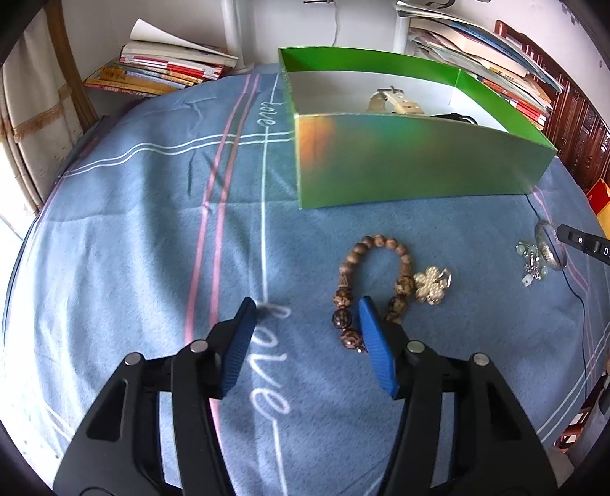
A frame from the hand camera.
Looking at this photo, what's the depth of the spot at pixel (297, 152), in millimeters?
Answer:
120 mm
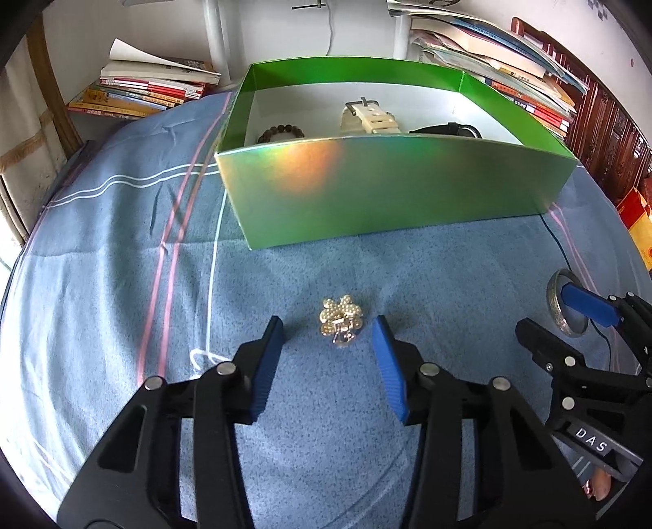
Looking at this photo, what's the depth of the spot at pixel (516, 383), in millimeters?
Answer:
102 mm
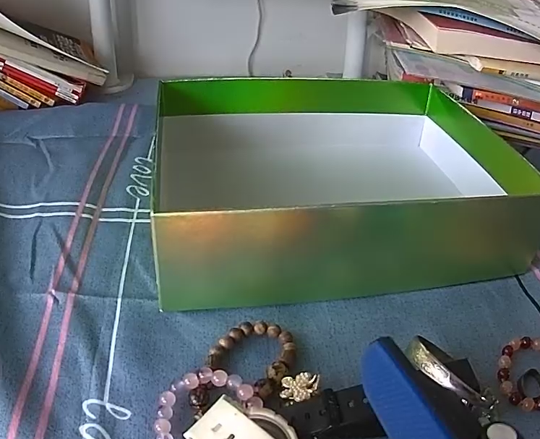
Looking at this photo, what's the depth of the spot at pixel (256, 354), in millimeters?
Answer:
239 mm
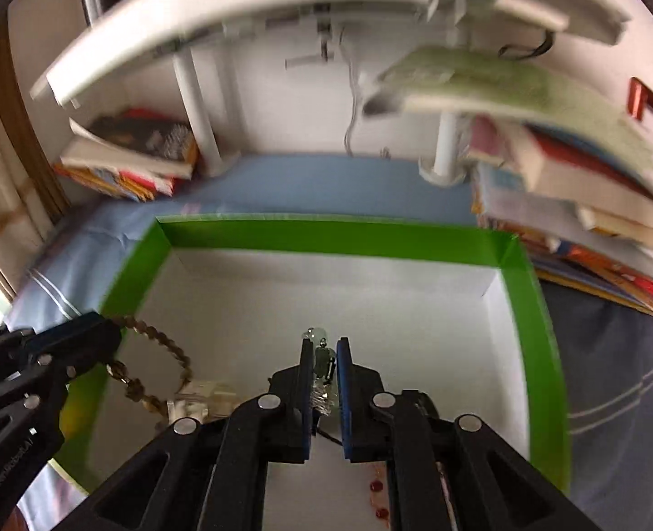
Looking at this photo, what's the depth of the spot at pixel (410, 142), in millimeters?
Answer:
380 mm
